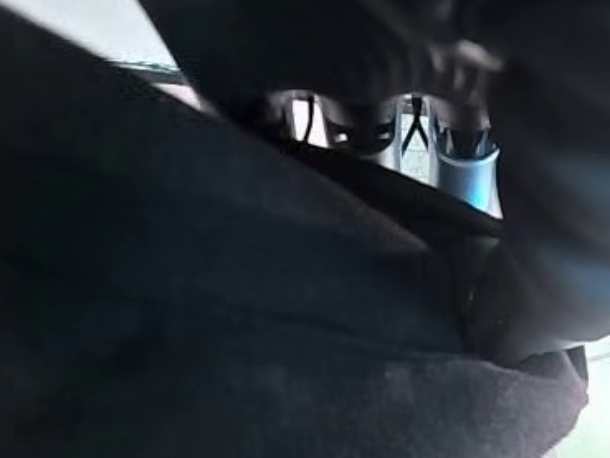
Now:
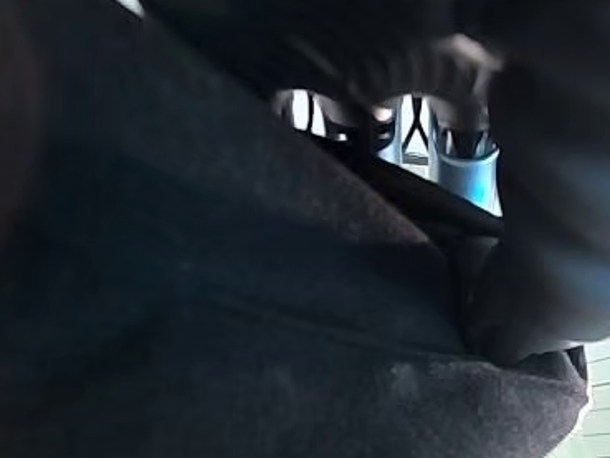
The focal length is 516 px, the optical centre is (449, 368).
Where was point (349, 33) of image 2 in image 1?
on the gripper
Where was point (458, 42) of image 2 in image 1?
on the gripper
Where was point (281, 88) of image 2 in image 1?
on the gripper
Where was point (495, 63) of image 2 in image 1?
on the gripper
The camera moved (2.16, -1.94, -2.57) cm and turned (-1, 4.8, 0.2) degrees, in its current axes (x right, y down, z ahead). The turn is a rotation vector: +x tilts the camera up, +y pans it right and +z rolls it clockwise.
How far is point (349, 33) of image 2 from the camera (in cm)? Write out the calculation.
Same point in image 1: it moves with the camera, so can't triangulate
Depth by eye: about 7.9 cm
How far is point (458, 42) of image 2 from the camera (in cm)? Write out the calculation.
Same point in image 1: it moves with the camera, so can't triangulate
Depth by eye: about 7.3 cm
